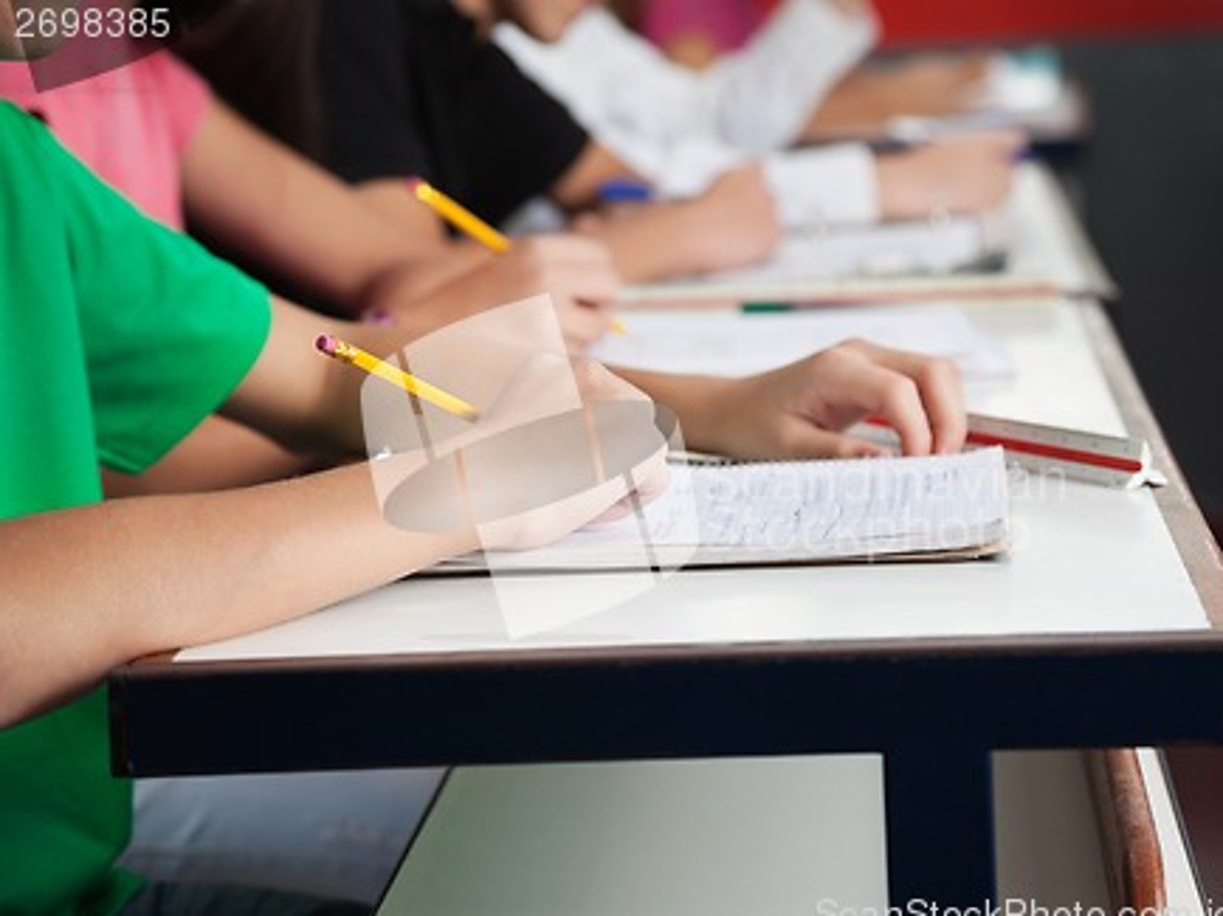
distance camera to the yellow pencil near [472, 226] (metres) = 1.86
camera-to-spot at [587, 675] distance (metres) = 1.30
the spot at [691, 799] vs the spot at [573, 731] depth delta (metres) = 0.28
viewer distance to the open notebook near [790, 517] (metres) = 1.43
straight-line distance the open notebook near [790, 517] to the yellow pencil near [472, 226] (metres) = 0.49
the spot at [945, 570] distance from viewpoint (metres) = 1.39
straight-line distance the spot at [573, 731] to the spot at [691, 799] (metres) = 0.29
